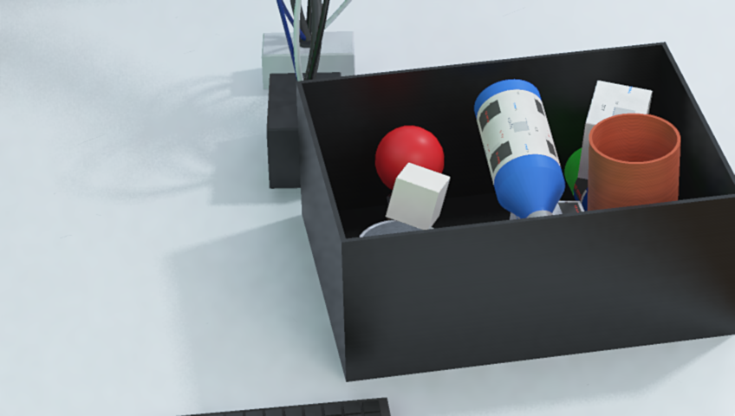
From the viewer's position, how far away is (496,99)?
264.5 centimetres

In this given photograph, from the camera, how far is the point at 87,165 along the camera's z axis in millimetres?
2898

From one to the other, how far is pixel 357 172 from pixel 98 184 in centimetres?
30.0

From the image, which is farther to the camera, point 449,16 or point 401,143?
point 449,16

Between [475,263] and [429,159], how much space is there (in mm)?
185

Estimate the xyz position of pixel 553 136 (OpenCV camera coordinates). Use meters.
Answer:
(0.202, -0.078, 2.802)

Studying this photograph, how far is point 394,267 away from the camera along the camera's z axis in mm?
2496

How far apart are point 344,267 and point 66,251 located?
40.7 centimetres

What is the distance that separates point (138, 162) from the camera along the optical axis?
114.24 inches

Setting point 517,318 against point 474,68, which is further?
point 474,68

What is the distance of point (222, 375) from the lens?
257.8cm

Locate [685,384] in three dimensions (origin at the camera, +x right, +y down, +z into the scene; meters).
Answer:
(0.314, 0.174, 2.550)

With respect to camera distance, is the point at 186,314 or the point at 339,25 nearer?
the point at 186,314

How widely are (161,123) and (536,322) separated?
610mm

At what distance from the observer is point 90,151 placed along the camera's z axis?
2923 millimetres

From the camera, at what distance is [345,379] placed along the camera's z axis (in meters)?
2.57

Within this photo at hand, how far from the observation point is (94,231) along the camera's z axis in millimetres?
2791
